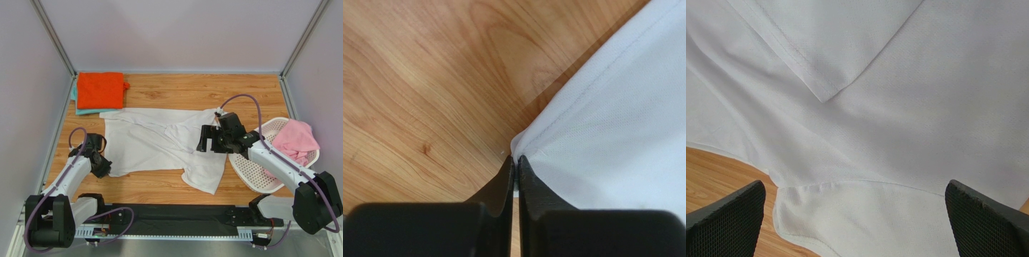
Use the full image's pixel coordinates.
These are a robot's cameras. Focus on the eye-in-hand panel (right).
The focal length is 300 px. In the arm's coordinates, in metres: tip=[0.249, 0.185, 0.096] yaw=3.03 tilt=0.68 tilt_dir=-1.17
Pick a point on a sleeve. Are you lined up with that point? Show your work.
Sleeve: pixel (872, 240)
Going straight down, the gripper lands at: (900, 139)
Error right in the picture ≈ -0.022 m
Error up in the picture ≈ -0.093 m
Picture right, in the arm's axes = (cos(yaw), sin(yaw)) = (cos(3.03), sin(3.03)) = (-0.994, 0.111)
Picture up, in the arm's axes = (-sin(yaw), cos(yaw)) = (-0.111, -0.994)
Move = error right × picture right + error up × picture up = -0.022 × (-0.994, 0.111) + (-0.093) × (-0.111, -0.994) = (0.032, 0.090) m
New position = tip + move = (0.249, 0.185) + (0.032, 0.090) = (0.281, 0.275) m
Length of the move = √(0.032² + 0.090²) = 0.096 m
Lined up (within 0.02 m)? 0.096 ≥ 0.02, so no
